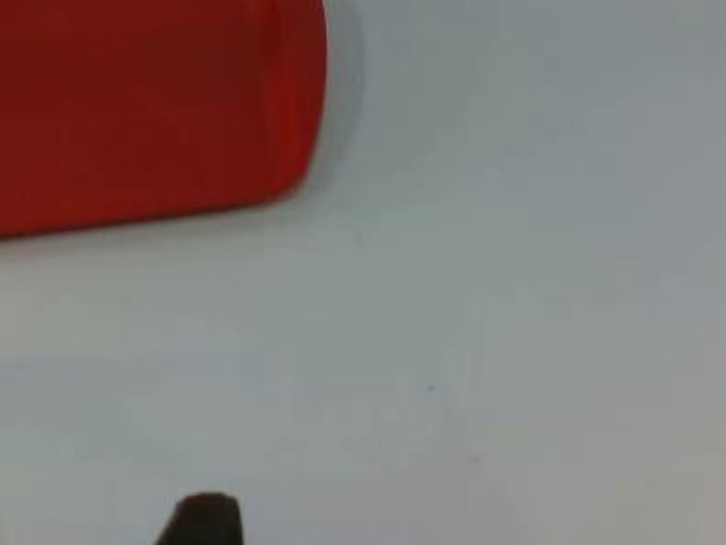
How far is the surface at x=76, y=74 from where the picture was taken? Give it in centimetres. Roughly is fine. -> That's 59 cm.
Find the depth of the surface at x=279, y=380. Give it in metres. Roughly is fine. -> 0.46 m or so.
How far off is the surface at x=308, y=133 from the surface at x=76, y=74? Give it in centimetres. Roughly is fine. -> Looks like 14 cm.
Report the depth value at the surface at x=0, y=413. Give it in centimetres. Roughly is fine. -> It's 45 cm away.
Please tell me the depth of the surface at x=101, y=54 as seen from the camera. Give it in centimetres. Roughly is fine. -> Around 60 cm.
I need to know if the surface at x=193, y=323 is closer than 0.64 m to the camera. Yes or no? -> yes
